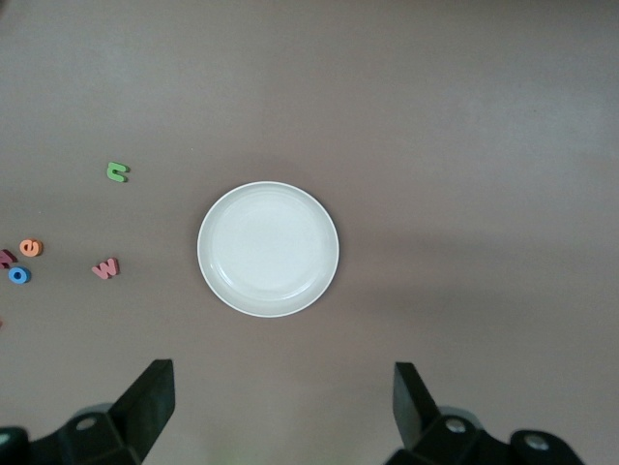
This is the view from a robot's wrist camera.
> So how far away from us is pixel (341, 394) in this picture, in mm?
Roughly 606 millimetres.
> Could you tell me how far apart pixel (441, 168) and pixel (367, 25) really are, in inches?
About 8.5 inches, straight-line.
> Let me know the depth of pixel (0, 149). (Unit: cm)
It's about 50.8 centimetres away.
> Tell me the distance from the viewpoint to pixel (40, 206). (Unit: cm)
Around 52.7 centimetres.
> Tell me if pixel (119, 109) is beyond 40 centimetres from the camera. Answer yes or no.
Yes
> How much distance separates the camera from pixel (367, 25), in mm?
485 millimetres from the camera.
